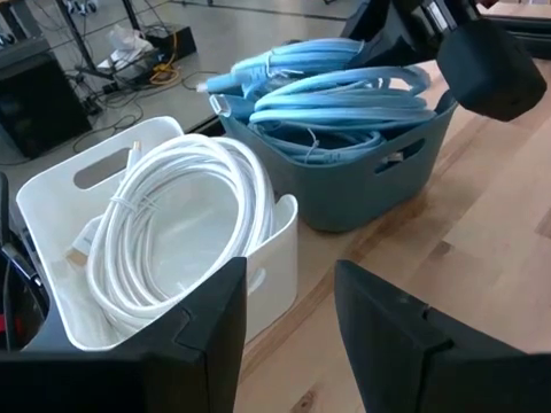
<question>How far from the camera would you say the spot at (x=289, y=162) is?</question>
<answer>10.2 inches.</answer>
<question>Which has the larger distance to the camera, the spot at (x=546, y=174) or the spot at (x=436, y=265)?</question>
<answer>The spot at (x=546, y=174).</answer>
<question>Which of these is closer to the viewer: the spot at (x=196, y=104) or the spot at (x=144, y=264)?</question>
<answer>The spot at (x=144, y=264).</answer>
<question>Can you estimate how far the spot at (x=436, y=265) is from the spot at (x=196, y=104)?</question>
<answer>99.8 inches.</answer>
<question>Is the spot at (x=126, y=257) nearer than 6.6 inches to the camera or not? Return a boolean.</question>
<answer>False</answer>
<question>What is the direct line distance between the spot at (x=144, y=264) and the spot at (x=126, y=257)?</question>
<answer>0.7 inches.</answer>
